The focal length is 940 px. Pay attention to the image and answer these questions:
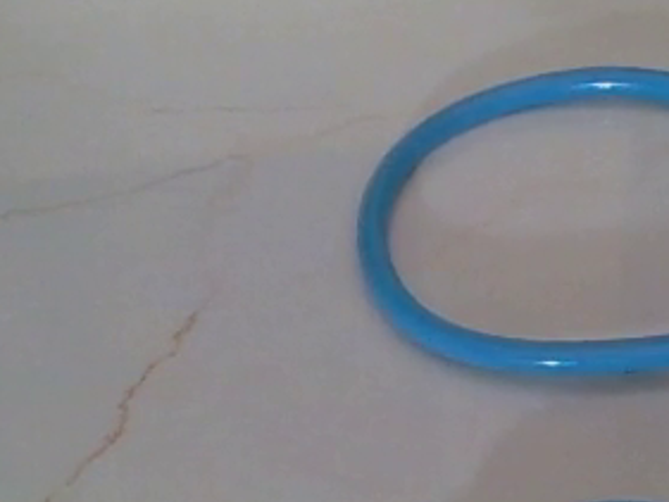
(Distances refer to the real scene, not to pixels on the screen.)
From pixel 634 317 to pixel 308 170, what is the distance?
0.368ft

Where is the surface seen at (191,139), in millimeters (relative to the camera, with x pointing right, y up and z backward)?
(-45, 35, -313)

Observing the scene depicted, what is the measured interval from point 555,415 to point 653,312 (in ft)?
0.13

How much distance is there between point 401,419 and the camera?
0.21 m

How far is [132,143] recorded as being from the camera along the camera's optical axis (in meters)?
0.32

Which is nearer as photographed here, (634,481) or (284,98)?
(634,481)

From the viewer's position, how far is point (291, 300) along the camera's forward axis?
0.808 feet

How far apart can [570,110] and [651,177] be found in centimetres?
4.0

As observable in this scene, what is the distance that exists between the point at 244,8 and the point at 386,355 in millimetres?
197

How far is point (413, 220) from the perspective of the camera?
261mm

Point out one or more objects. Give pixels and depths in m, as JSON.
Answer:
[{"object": "stethoscope", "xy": [651, 89], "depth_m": 0.277}, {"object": "tabletop", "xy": [8, 227], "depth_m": 0.295}]

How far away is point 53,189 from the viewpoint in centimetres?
30.7

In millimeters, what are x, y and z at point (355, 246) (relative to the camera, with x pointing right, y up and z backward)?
(6, 1, -257)

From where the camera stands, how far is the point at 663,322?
0.22m

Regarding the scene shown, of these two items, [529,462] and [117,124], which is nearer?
[529,462]

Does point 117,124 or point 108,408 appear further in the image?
point 117,124

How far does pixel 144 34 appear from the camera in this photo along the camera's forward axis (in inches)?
14.73

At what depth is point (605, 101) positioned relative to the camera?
28.6cm
